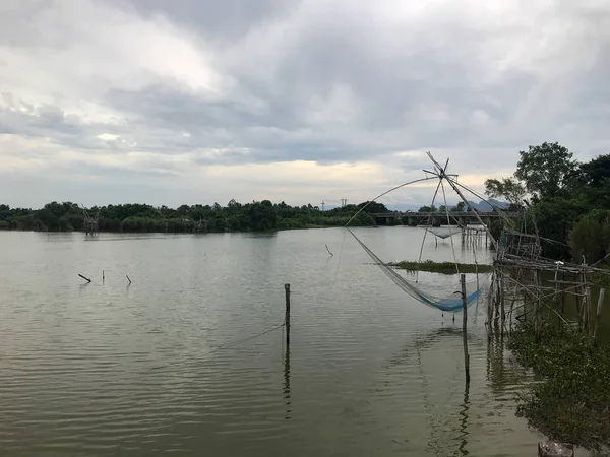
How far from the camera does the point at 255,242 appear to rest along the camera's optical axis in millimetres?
47688

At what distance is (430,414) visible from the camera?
6.74 meters

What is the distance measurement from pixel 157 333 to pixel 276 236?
4906 centimetres

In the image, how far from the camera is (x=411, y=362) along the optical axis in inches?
363

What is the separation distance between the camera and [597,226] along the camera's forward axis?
1997 centimetres

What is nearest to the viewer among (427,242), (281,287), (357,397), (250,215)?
(357,397)

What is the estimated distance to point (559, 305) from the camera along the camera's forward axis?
45.1 ft

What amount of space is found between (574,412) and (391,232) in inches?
2805

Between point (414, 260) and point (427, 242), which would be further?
point (427, 242)

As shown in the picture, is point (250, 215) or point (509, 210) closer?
point (509, 210)

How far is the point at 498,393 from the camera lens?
292 inches

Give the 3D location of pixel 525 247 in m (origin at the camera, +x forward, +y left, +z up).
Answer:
(16.25, -7.52, -0.64)

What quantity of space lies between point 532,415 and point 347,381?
9.67 feet

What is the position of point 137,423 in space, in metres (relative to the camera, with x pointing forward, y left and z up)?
(6.43, 2.26, -2.65)

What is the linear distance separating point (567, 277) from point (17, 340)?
57.4 ft

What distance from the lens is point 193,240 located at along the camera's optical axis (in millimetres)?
51438

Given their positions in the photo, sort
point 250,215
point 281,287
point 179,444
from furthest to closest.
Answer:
point 250,215 → point 281,287 → point 179,444

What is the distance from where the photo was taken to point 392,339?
1087cm

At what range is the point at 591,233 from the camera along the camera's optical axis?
20.0 meters

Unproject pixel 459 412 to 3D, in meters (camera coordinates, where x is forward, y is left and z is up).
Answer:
(6.82, -2.21, -2.64)

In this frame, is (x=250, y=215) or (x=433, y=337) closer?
(x=433, y=337)

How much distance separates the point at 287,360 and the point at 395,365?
6.86 ft

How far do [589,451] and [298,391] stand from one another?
4042mm
